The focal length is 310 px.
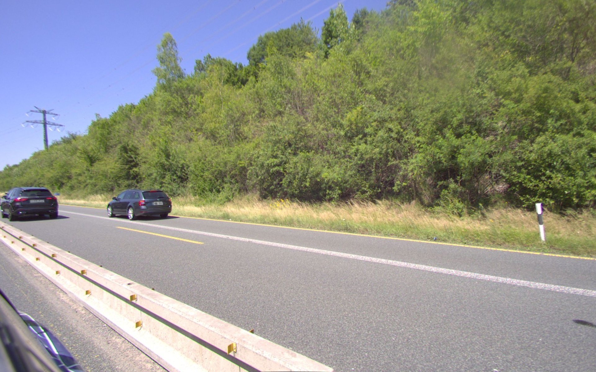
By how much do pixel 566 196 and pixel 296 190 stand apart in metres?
10.7

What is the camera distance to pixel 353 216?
438 inches

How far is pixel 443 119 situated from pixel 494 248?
570 centimetres

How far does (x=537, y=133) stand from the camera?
33.1ft

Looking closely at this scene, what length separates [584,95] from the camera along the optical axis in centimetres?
1057

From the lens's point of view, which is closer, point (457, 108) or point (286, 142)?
point (457, 108)

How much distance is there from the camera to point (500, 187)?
430 inches

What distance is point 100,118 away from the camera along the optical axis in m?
45.8

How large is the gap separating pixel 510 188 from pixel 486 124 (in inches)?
94.6

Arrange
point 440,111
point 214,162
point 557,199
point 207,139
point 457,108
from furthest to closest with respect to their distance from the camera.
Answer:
point 207,139, point 214,162, point 440,111, point 457,108, point 557,199

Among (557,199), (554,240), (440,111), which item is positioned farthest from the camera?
(440,111)

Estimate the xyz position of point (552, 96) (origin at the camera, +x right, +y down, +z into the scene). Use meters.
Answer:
(8.16, -2.70, 9.74)

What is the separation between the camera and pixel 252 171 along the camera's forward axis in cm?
1737

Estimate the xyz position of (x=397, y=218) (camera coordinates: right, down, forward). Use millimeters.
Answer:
(3306, 1043, 9800)

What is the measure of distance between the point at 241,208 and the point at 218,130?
425 inches

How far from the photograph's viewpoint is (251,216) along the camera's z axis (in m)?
14.3

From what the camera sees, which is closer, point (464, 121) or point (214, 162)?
point (464, 121)

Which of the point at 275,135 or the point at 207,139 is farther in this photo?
the point at 207,139

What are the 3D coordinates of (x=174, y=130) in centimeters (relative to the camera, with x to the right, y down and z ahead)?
(-1315, -587, 3421)

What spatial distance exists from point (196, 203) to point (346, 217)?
12598 mm

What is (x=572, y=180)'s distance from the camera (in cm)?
861

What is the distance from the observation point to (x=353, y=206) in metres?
13.9

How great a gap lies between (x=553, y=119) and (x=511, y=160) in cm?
268
